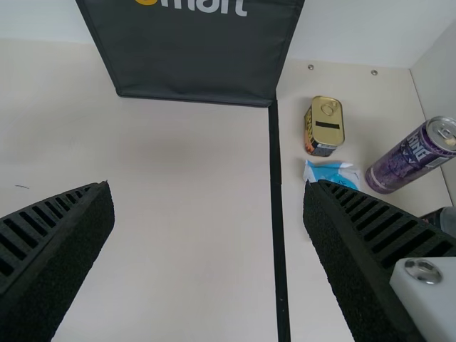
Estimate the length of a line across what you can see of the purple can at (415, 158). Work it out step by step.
Physical size: about 5.7 cm
Edge pixels: (403, 139), (425, 174)
Size in pixels = sqrt((425 - 403)^2 + (174 - 139)^2) = 41 px
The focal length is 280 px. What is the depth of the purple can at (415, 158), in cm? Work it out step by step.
Depth = focal length * physical size / size in pixels = 280 * 5.7 / 41 = 38.9 cm
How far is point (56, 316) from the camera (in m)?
0.074
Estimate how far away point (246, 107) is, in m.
0.534
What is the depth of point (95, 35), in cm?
41.0
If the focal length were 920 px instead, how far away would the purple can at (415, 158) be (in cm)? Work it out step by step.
Depth = focal length * physical size / size in pixels = 920 * 5.7 / 41 = 127.9 cm
